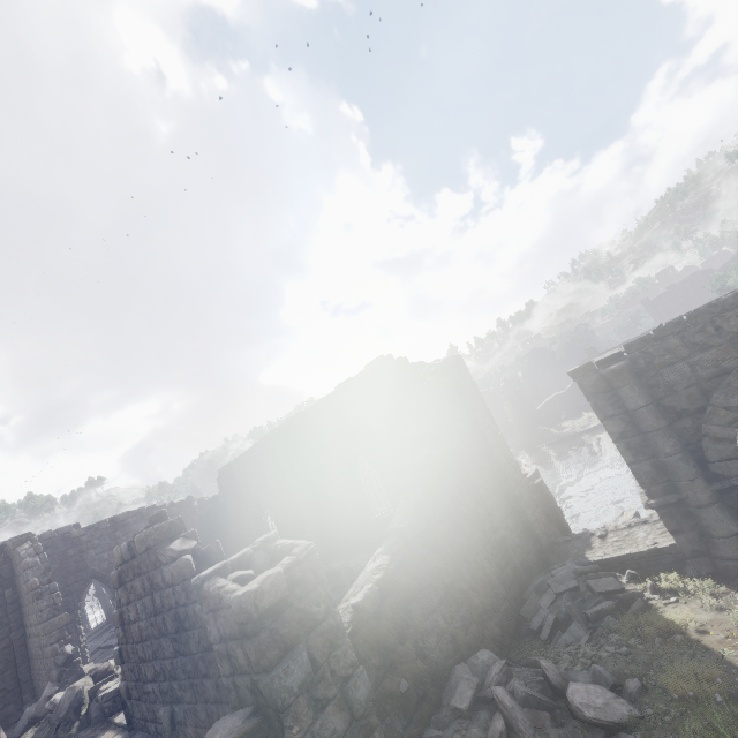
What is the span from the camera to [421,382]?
14.4 metres

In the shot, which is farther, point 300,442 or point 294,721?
point 300,442

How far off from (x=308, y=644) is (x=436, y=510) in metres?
4.93

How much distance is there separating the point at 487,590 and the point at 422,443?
4.02m

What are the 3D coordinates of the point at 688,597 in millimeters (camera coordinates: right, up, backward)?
(7046, -5040, -8125)

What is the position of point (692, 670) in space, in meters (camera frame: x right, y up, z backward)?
(5.33, -4.97, -6.08)

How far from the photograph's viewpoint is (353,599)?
6797mm

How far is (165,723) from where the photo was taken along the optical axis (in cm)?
741

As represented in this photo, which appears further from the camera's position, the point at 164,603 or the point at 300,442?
the point at 300,442

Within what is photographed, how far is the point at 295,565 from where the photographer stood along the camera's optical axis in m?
5.61

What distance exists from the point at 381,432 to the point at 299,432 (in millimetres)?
5086

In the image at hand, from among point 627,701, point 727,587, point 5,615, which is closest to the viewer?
point 627,701

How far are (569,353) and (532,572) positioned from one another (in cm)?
7201

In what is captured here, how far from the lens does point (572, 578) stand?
9773mm

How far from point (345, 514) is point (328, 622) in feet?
39.9

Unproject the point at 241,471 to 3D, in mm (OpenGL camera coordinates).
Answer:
(-7532, -6033, -21812)

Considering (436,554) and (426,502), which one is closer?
(436,554)

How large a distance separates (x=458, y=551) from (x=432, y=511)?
114 cm

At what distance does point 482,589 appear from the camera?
905 centimetres

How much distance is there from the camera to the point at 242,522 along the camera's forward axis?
22469 mm

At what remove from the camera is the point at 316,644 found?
5297mm

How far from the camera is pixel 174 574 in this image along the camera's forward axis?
678 cm

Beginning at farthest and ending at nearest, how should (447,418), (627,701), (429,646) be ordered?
(447,418) > (429,646) > (627,701)
